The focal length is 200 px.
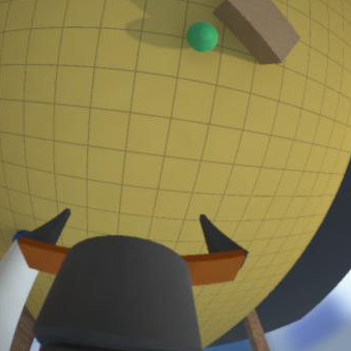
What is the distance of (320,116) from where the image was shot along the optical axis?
29.3 centimetres

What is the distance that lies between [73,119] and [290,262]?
0.644 meters

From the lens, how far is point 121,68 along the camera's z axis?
0.219 metres

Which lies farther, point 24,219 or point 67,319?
point 24,219

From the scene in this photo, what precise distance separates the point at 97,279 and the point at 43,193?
303 mm

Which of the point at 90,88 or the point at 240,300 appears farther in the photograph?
the point at 240,300

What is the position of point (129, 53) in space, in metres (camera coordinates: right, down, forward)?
(-0.055, -0.154, 0.211)

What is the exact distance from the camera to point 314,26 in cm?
21.7

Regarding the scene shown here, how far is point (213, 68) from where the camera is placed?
23.5 cm

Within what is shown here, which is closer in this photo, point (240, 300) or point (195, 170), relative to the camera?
point (195, 170)

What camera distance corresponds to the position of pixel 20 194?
0.282 m

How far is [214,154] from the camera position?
292 millimetres

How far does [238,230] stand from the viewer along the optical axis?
0.375m

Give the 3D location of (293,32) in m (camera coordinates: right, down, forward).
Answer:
(0.162, -0.168, 0.175)

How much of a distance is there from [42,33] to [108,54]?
107 millimetres

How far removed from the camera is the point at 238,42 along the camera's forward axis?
0.222m

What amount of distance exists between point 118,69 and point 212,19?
149 millimetres
